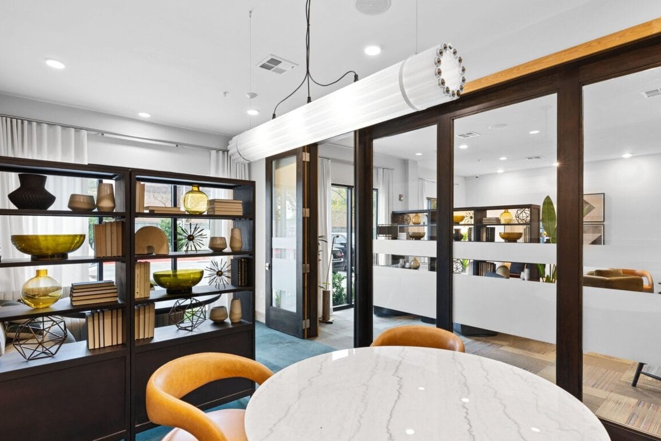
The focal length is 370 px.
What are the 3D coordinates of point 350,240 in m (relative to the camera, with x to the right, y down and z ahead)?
(0.36, 0.34, 6.35)

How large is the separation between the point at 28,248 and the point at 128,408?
107 cm

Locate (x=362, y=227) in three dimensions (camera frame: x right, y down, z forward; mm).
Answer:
(324, 74, 3656)

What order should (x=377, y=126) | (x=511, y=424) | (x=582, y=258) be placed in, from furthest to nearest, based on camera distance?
(x=377, y=126)
(x=582, y=258)
(x=511, y=424)

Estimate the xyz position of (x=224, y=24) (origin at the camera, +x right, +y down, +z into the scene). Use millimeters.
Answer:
(-693, -1288, 2528)

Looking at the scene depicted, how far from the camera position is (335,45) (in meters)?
2.73

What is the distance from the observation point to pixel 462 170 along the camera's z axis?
2.96 m

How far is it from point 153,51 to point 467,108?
244 centimetres

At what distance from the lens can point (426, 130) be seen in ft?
10.6

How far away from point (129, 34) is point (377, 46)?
173cm

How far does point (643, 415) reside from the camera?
2036 mm

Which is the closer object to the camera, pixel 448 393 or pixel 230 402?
pixel 448 393

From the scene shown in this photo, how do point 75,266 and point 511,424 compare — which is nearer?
point 511,424

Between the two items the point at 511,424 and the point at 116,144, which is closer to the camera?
the point at 511,424

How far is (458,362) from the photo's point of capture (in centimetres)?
166

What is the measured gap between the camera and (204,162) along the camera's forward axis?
5270 mm

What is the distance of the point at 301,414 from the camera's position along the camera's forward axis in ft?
3.87

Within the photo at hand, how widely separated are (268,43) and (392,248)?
6.62ft

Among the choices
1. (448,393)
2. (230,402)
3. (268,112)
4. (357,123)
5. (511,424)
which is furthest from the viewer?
(268,112)

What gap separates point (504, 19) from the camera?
2.32 meters

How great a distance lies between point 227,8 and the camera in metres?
2.35

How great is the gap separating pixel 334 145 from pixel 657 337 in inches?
171

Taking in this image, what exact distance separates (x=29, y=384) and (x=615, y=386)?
327cm
